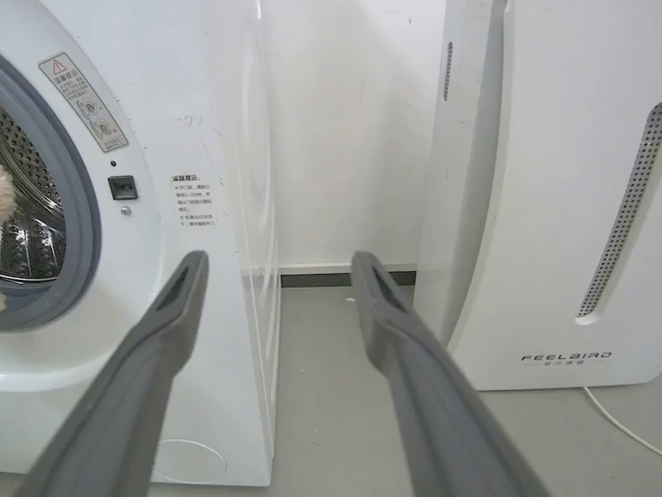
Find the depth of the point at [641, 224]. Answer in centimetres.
51.6 centimetres
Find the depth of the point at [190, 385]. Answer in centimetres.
40.2 centimetres
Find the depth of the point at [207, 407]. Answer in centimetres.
42.3 centimetres
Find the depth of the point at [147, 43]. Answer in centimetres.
23.2 centimetres
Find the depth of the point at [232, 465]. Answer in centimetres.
49.3 centimetres
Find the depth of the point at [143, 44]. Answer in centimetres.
23.2 centimetres
